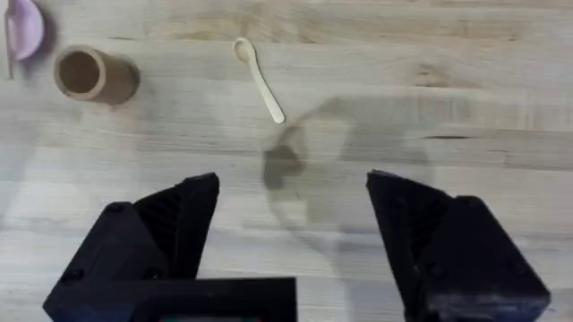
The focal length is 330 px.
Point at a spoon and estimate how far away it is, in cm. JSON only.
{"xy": [243, 48], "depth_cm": 38.7}
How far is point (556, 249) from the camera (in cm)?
39.7
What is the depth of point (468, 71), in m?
0.38
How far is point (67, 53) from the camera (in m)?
0.34
